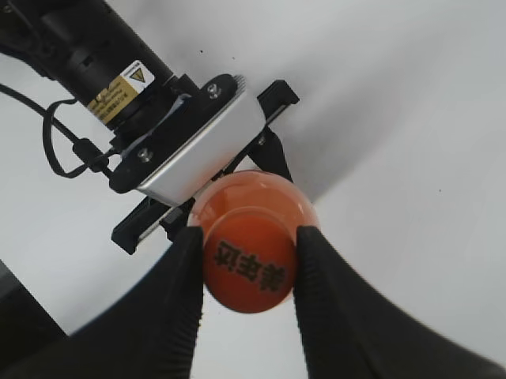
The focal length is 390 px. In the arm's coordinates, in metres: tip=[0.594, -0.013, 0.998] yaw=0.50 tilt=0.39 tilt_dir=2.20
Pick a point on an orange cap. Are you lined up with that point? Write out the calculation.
Orange cap: pixel (251, 264)
Going straight down, the gripper lands at: (251, 256)
Error right in the image ≈ 0.000 m
Error up in the image ≈ 0.001 m
Image right, in the arm's axes = (cos(yaw), sin(yaw)) = (cos(0.50), sin(0.50)) = (0.878, 0.479)
Image up, in the arm's axes = (-sin(yaw), cos(yaw)) = (-0.479, 0.878)
Move = error right × image right + error up × image up = 0.000 × (0.878, 0.479) + 0.001 × (-0.479, 0.878) = (0.000, 0.001) m
Goal = tip + move = (0.594, -0.013) + (0.000, 0.001) = (0.594, -0.012) m
Distance to move = √(0.000² + 0.001²) = 0.001 m
Lined up (within 0.02 m)? 0.001 < 0.02, so yes
